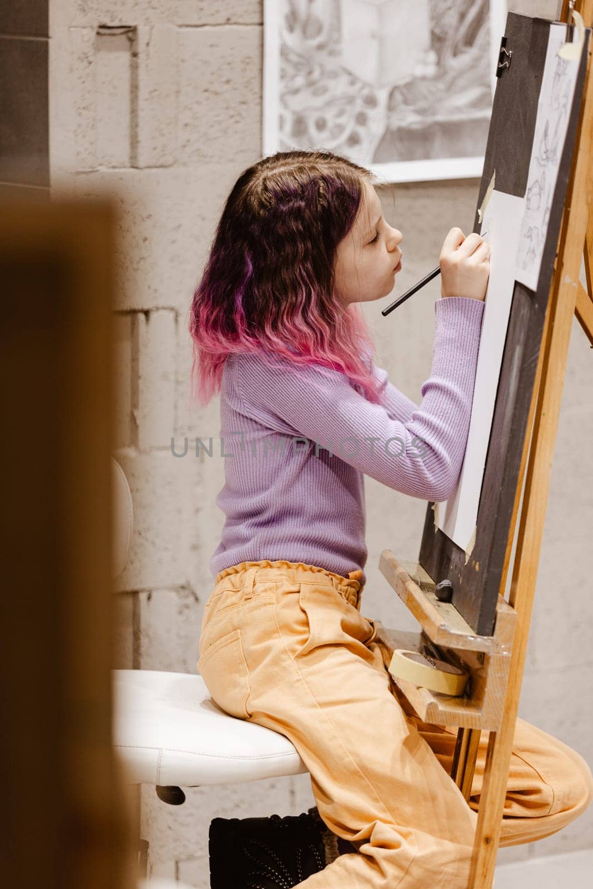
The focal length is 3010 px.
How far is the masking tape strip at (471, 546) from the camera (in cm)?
351.7
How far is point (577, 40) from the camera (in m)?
3.35
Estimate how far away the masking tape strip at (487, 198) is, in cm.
366.8
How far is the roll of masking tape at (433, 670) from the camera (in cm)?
350.2
